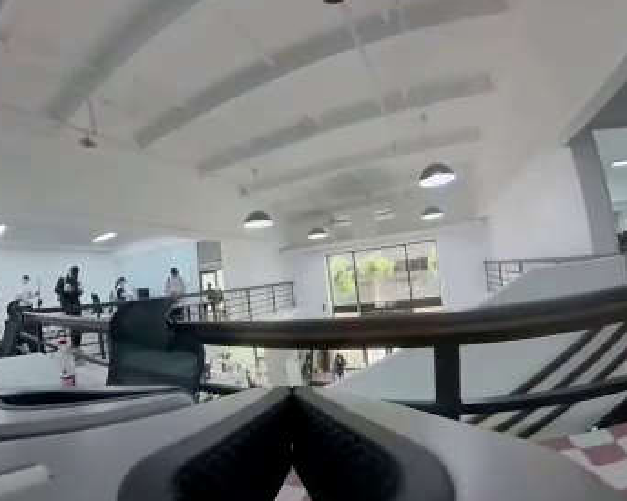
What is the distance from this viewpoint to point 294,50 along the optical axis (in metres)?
2.826

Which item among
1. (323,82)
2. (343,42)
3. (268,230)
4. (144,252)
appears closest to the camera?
(343,42)

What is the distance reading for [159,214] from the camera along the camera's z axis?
427.7 cm

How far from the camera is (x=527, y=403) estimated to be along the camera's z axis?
20.47 inches

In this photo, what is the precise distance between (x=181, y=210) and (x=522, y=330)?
16.378 feet

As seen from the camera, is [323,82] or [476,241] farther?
[476,241]

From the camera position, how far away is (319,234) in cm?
570.9

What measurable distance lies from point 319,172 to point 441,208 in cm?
251.2

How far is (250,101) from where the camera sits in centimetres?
346.6

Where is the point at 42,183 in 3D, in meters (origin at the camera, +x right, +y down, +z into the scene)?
(-3.806, -0.971, 2.855)

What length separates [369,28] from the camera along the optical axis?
99.64 inches

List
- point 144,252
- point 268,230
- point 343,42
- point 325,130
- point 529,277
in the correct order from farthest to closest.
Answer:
1. point 268,230
2. point 144,252
3. point 325,130
4. point 343,42
5. point 529,277

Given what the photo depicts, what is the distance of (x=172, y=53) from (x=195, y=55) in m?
0.264

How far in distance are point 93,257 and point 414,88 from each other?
6.017m

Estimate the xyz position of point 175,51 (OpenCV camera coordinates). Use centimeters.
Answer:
(-146.1, -217.1, 241.9)

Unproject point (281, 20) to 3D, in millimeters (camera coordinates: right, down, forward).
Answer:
(-296, -2376, 2372)

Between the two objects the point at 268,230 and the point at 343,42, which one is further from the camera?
the point at 268,230

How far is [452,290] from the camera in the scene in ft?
16.215

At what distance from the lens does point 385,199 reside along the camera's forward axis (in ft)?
18.588

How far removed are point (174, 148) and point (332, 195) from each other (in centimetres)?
331.0

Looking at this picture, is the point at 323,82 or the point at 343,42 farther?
the point at 323,82

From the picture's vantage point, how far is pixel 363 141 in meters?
4.570

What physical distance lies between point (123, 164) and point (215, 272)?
8.495ft
